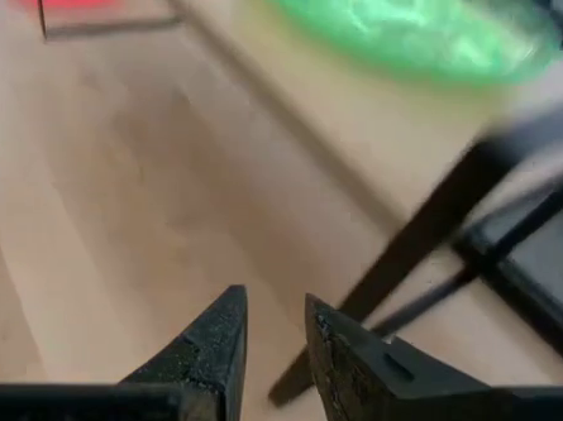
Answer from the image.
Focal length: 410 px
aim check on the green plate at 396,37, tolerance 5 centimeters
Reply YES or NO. NO
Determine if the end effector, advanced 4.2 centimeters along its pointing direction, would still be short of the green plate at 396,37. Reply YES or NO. YES
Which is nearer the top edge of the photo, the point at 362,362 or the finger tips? the finger tips
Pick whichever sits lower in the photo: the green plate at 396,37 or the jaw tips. the jaw tips
